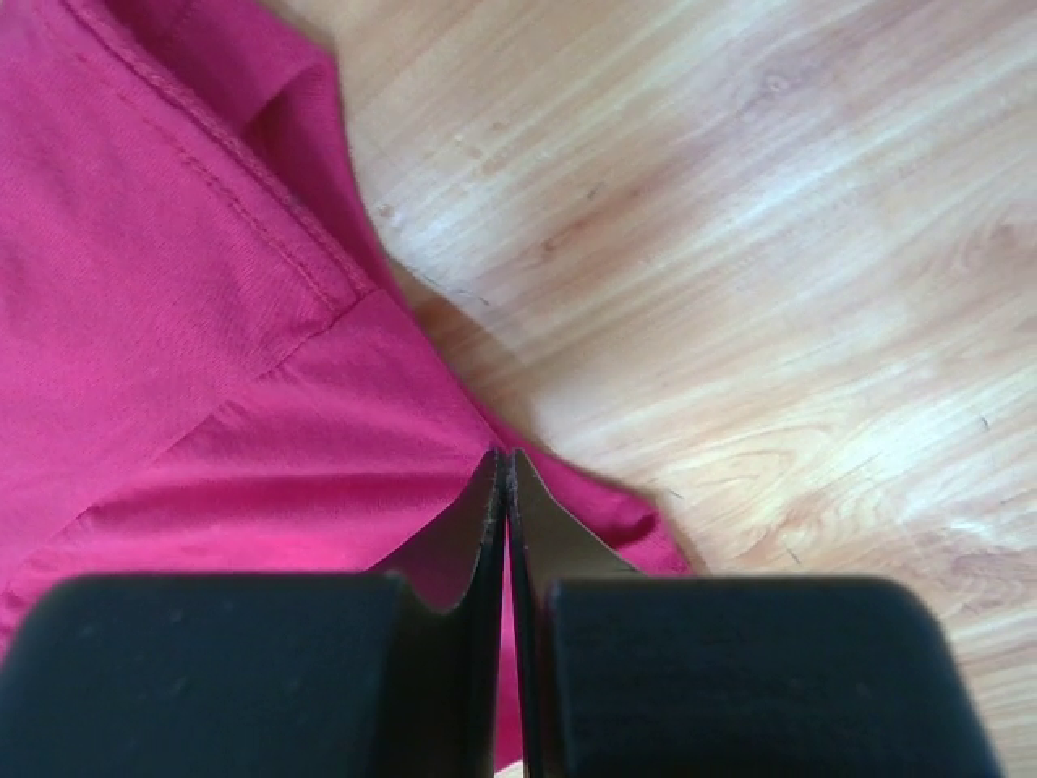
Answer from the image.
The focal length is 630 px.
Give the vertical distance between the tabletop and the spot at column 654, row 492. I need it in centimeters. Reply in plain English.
Its height is 0.0 cm.

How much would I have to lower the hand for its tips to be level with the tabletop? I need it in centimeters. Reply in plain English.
The tips are 2.0 cm up.

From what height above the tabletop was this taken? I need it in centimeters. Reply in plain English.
The camera is at 13.5 cm.

